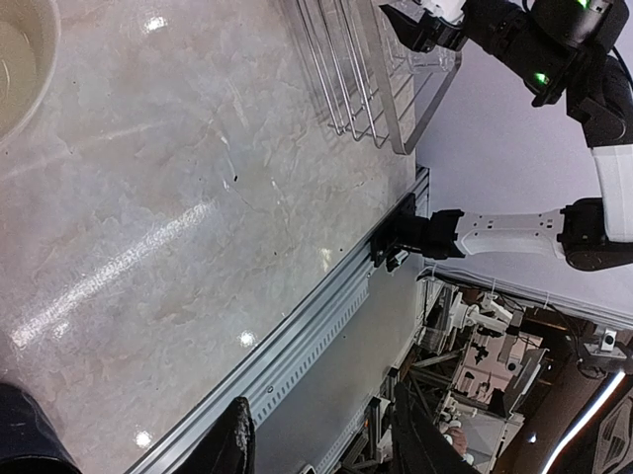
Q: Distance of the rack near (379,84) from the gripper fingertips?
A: 0.289 metres.
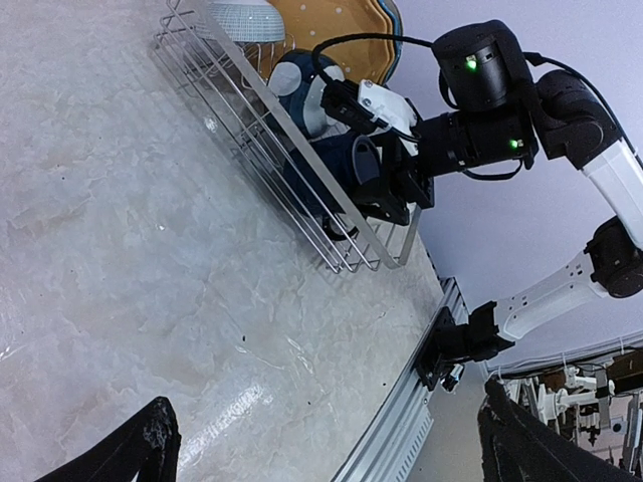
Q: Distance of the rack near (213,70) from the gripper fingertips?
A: 0.443 metres.
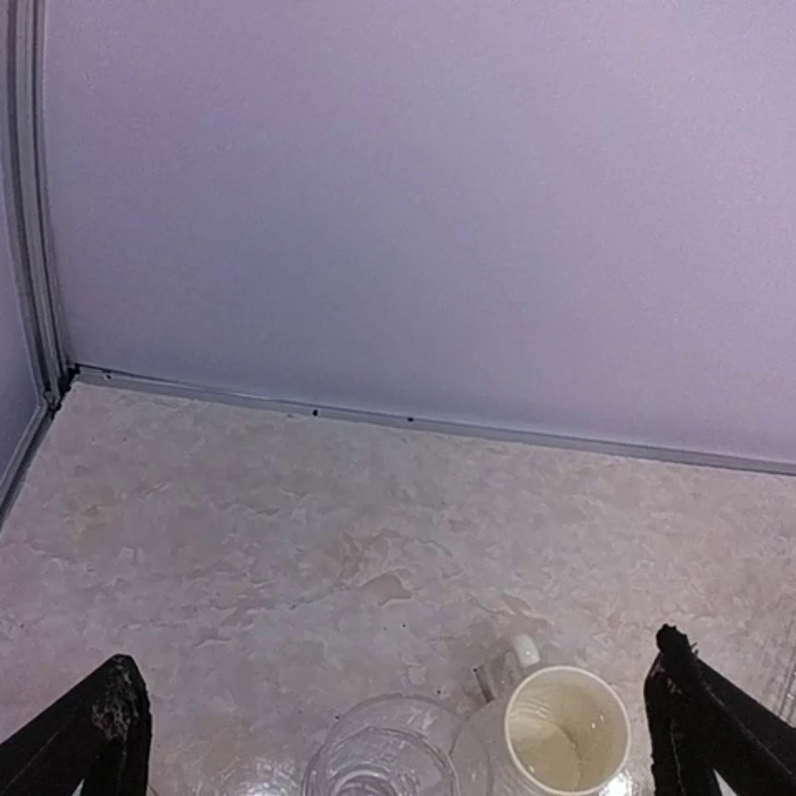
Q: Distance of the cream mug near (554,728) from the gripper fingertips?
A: 0.372 metres.
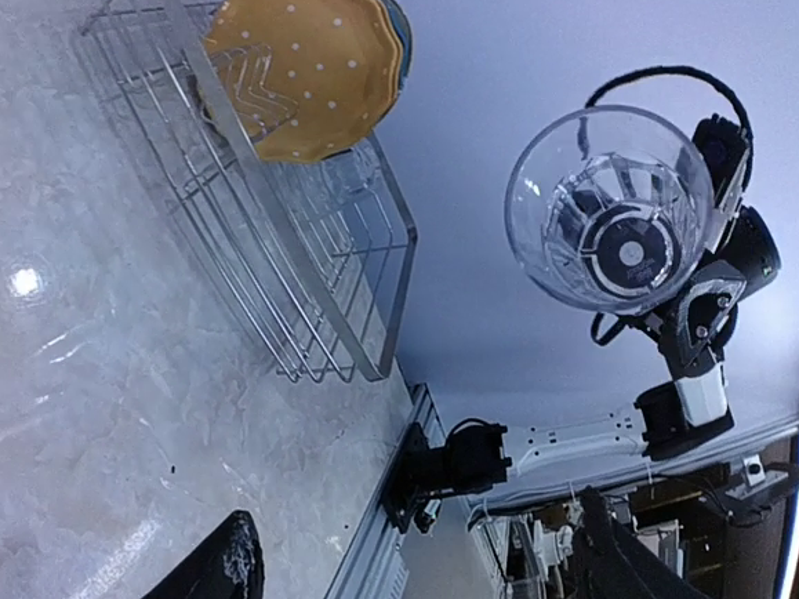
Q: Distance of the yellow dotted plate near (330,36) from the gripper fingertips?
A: 0.446 metres.
